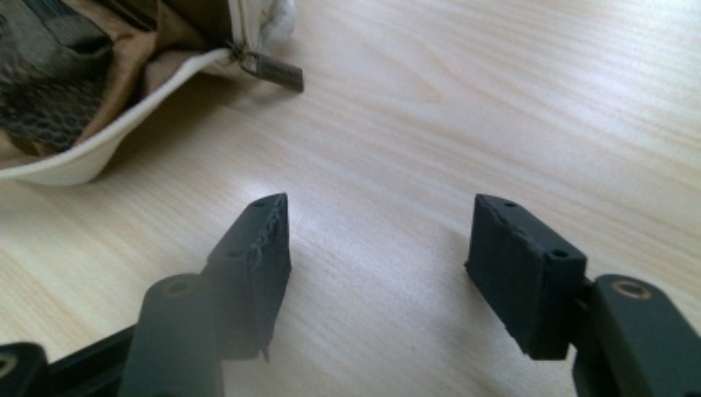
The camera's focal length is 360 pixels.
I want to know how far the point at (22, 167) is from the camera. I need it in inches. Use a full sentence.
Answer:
From the look of it, the point at (22, 167) is 4.2 inches from the camera.
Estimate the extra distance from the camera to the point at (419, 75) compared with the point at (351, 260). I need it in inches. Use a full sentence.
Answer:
The depth of the point at (419, 75) exceeds that of the point at (351, 260) by 1.5 inches.
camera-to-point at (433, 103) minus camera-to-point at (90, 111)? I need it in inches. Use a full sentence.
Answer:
Depth-wise, the point at (433, 103) exceeds the point at (90, 111) by 1.3 inches.
